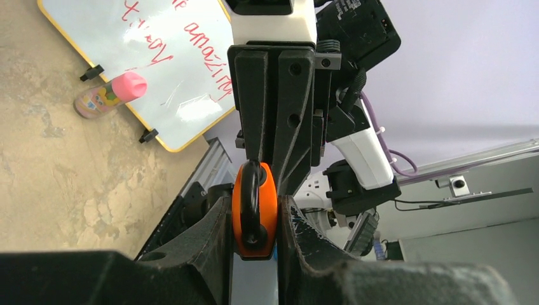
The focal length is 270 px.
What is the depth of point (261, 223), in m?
0.12
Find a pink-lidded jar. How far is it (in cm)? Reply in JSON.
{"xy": [124, 89], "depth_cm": 42.3}
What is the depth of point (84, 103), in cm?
44.9
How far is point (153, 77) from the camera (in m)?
0.54
